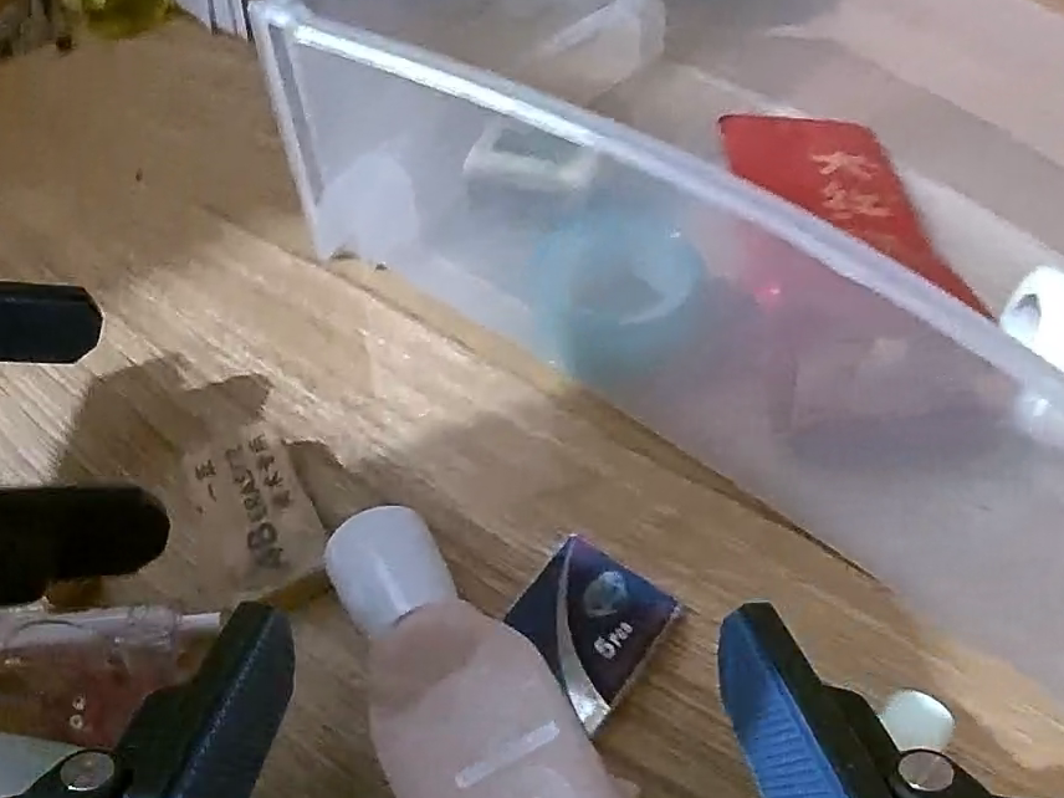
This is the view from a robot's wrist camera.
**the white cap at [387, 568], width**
20 mm

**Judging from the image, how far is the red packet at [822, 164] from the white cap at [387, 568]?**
175 mm

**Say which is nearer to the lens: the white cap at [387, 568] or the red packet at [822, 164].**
the white cap

